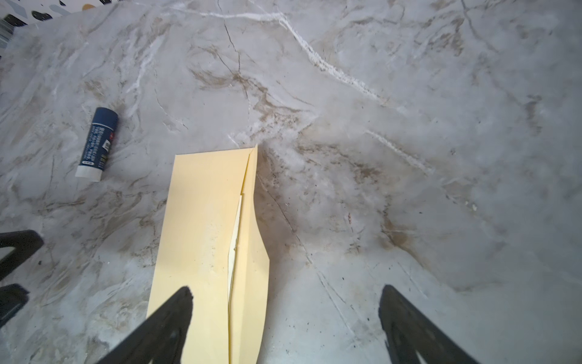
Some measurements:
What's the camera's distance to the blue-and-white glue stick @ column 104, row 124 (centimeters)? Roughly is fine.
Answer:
around 29 centimeters
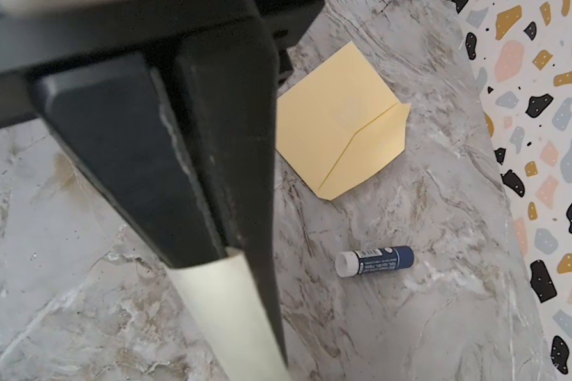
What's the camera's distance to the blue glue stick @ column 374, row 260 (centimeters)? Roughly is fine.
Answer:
around 48 centimeters
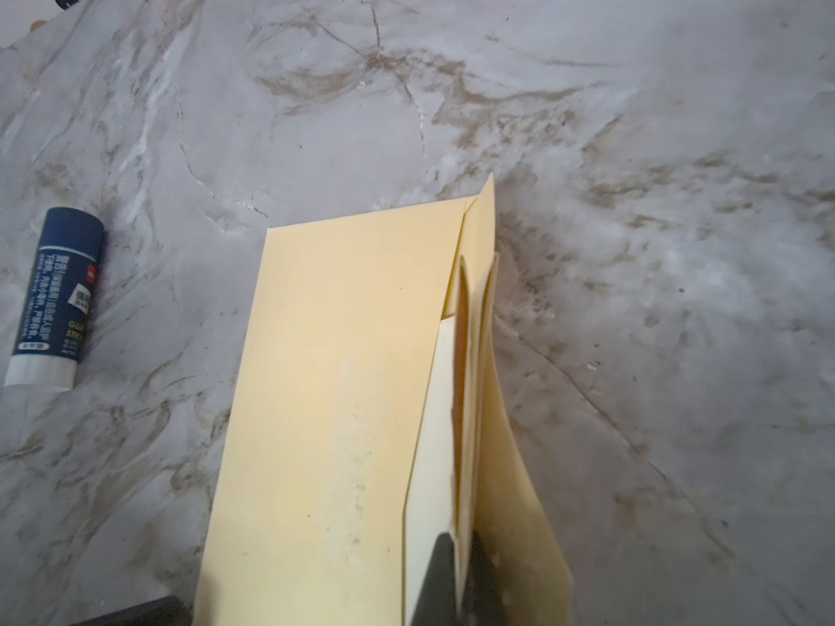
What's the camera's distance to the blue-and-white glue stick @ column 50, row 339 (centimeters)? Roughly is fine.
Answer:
around 20 centimeters
